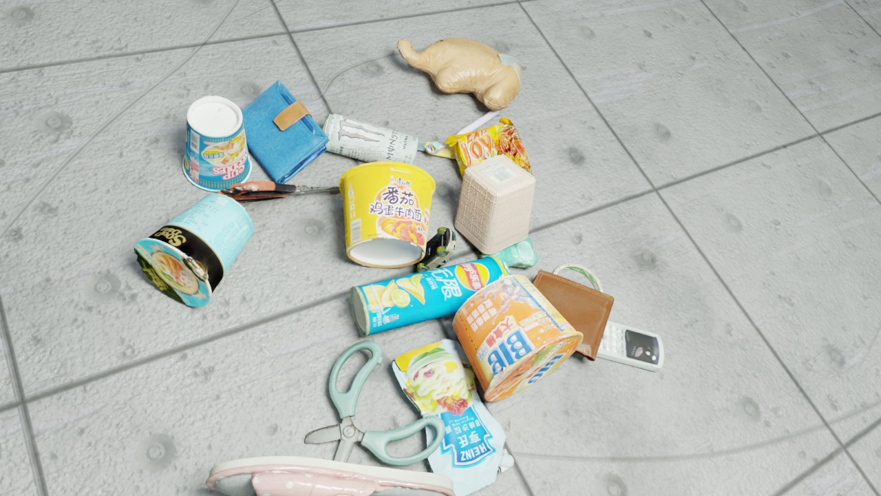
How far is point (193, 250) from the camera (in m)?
0.751
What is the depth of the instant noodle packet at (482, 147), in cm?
102.8
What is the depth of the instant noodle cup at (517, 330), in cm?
83.0
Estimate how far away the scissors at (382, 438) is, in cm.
78.0
